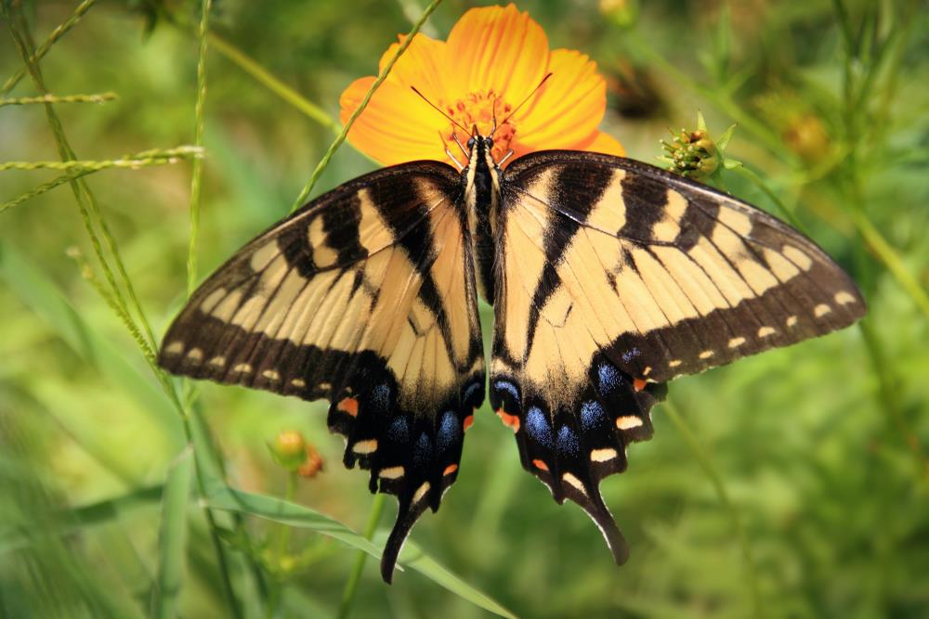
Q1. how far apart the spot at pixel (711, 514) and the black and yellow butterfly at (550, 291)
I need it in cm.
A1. 8.0 centimetres

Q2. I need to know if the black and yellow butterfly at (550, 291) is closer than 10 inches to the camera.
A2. yep

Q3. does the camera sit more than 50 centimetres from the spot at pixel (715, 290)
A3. nope

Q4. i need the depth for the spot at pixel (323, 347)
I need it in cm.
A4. 18.9 centimetres

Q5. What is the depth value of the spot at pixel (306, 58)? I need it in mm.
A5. 304 millimetres

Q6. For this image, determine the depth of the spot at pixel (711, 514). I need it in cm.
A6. 26.2 centimetres

